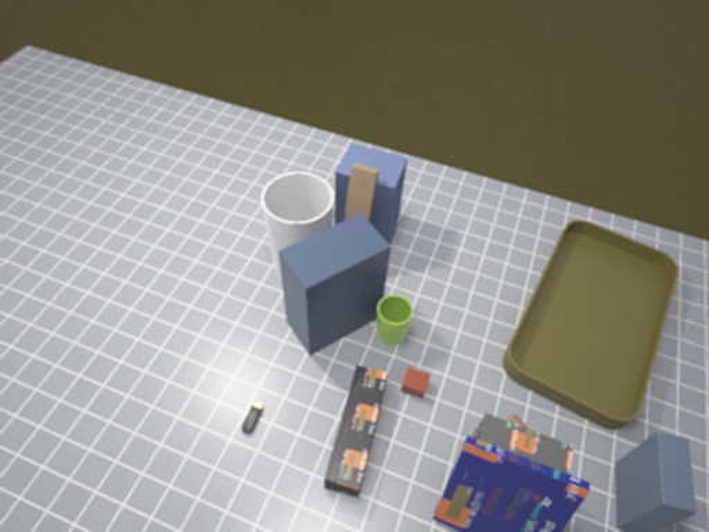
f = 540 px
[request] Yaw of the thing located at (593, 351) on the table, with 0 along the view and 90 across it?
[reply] 28 deg.
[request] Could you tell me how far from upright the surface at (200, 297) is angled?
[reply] 90 deg.
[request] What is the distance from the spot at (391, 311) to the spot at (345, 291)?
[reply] 126 mm.
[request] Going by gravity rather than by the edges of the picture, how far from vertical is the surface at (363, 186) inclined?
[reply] 19 deg.
